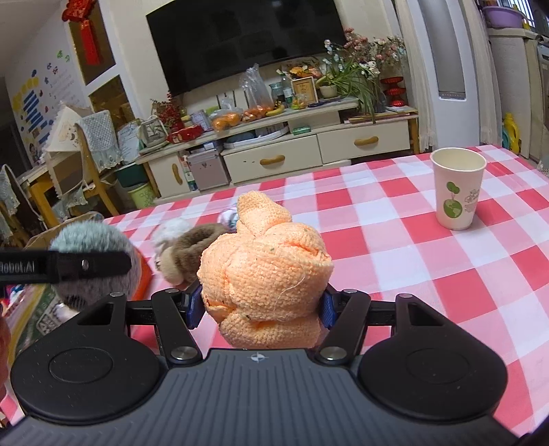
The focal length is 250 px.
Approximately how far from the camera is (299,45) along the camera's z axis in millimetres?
1191

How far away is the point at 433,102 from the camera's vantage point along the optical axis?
970 millimetres

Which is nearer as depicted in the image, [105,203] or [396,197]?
[396,197]

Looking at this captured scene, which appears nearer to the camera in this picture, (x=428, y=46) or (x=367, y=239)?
(x=367, y=239)

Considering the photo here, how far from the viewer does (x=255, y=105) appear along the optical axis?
1.240 metres

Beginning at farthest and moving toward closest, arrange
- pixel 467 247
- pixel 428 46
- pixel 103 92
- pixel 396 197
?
1. pixel 103 92
2. pixel 428 46
3. pixel 396 197
4. pixel 467 247

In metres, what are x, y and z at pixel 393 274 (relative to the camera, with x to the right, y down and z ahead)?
(0.128, 0.056, 0.219)

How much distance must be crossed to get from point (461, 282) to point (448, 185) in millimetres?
101

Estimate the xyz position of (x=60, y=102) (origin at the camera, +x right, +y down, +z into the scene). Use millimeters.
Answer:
(-1729, -1002, 1556)

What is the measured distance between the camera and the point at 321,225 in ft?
1.065

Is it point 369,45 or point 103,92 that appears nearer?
point 369,45

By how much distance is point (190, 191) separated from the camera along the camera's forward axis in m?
1.495

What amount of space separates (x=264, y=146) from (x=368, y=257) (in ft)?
3.650

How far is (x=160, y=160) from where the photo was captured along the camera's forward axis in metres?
1.427

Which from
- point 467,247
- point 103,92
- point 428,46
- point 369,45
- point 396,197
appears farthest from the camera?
point 103,92

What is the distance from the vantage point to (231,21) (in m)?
1.155

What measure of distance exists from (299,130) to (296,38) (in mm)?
562

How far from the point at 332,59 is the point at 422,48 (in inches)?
20.74

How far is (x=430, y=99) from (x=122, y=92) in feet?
6.431

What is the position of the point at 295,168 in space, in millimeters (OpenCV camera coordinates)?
(191, -252, 1321)

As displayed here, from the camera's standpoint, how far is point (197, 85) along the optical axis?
1.389 m

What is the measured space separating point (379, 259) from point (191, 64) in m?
1.536

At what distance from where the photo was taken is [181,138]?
132.4cm
